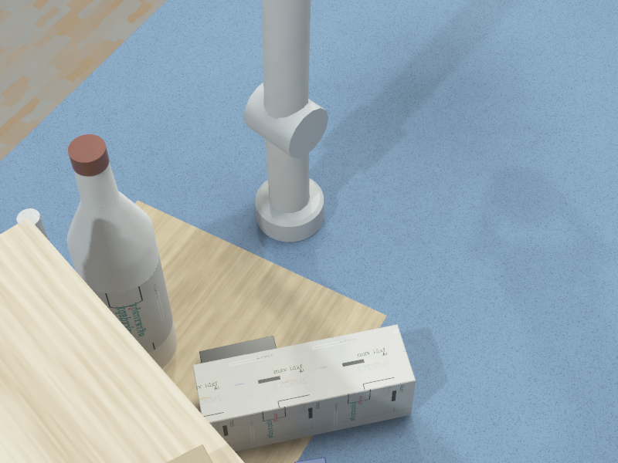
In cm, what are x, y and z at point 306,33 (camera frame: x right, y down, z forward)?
(-0.2, -17.7, 94.7)

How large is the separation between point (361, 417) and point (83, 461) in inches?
15.32

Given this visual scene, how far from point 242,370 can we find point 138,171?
0.338 meters

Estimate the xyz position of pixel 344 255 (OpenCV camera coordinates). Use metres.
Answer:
(0.038, 0.025, 1.143)

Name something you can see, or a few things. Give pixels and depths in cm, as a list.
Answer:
- bottle (119, 251): 90.0 cm

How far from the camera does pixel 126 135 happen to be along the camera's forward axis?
1251 millimetres

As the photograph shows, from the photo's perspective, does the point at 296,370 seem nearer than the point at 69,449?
No

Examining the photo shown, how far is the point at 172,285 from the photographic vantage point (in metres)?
1.121

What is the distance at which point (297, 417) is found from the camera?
3.205 feet

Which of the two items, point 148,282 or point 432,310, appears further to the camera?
point 432,310

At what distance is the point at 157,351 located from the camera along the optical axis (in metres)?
1.034

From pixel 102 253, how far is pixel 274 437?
249 mm

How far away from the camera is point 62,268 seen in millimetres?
761

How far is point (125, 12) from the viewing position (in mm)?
2584

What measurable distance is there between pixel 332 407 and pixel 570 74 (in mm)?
569

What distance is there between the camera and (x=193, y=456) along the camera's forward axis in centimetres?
64.5

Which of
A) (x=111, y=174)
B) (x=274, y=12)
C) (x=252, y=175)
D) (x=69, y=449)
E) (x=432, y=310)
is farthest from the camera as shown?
(x=252, y=175)

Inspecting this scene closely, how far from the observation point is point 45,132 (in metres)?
1.256
